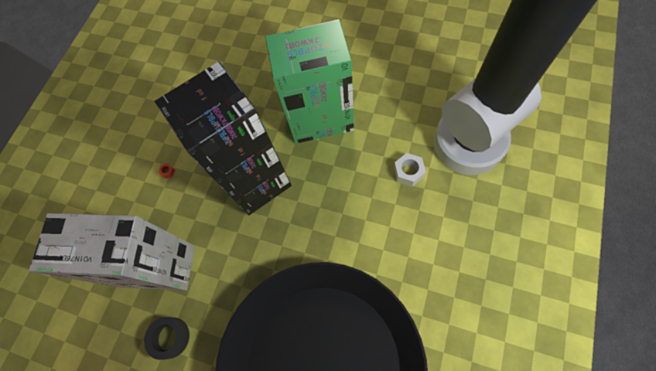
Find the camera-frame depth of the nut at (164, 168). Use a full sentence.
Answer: In this image, the depth of the nut at (164, 168) is roughly 58.1 cm.
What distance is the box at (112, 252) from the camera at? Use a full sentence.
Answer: In camera coordinates, the box at (112, 252) has a depth of 38.4 cm.
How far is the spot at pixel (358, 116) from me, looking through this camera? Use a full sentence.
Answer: By my estimate, the spot at pixel (358, 116) is 59.2 cm from the camera.
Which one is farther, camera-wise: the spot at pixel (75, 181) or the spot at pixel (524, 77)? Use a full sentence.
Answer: Of the pair the spot at pixel (75, 181) and the spot at pixel (524, 77), the one farther out is the spot at pixel (75, 181).
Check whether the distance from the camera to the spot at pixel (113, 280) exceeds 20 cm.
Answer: yes
